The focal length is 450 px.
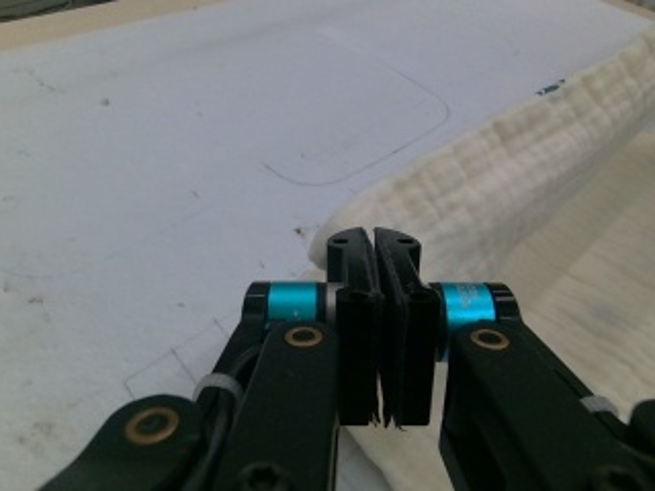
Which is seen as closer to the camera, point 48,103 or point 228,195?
point 228,195

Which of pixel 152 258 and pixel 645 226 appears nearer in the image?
pixel 152 258

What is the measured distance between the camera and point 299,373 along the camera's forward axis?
0.208 feet

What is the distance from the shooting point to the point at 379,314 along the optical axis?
85mm

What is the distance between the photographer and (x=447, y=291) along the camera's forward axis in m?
0.085

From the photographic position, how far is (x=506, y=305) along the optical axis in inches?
3.22

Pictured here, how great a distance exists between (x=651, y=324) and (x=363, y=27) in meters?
0.308

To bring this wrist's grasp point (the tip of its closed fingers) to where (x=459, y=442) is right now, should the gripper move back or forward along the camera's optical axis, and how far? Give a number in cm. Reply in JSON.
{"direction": "back", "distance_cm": 4.0}

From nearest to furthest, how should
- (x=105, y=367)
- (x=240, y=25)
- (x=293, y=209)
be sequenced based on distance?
(x=105, y=367), (x=293, y=209), (x=240, y=25)

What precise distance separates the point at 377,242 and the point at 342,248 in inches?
0.44

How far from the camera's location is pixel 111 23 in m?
0.336

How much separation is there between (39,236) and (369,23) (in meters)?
0.316

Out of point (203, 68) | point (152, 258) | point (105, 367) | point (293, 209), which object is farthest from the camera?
point (203, 68)

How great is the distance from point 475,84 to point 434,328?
11.97 inches

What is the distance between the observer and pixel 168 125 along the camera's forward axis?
26.0 cm

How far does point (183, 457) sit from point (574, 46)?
1.570 ft

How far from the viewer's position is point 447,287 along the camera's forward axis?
86 mm

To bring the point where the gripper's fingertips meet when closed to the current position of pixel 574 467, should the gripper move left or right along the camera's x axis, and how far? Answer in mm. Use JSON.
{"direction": "right", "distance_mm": 17}

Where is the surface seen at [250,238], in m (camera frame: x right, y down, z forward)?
(-0.036, -0.003, 0.210)

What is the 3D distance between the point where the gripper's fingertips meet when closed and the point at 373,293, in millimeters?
29

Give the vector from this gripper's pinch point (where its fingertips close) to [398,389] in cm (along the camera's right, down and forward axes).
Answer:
(0.4, 1.9, -3.1)

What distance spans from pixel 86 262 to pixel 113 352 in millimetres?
48

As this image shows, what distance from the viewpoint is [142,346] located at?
0.553 feet

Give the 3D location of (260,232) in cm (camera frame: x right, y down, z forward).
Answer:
(-3.2, -0.6, 21.4)

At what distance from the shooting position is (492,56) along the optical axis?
37.2 cm

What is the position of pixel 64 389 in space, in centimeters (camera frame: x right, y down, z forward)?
(-9.3, 5.1, 15.5)
